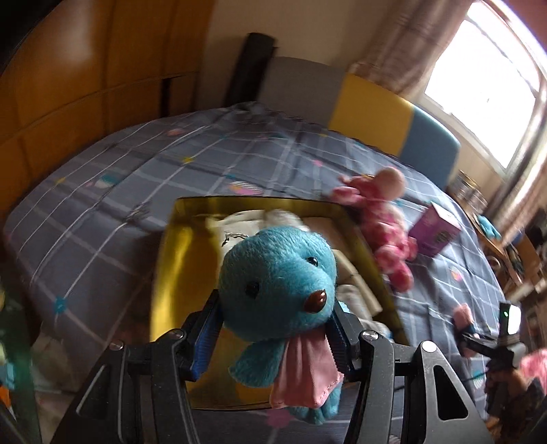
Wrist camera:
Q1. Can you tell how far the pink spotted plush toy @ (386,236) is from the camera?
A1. 29.3 cm

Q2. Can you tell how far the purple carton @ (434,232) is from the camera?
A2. 37.3 cm

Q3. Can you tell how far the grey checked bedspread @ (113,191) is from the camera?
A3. 32.9 cm

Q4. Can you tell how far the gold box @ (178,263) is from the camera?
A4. 27.0 cm

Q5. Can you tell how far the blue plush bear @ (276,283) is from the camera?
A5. 8.7 cm

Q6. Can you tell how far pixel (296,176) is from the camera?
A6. 49.9 cm

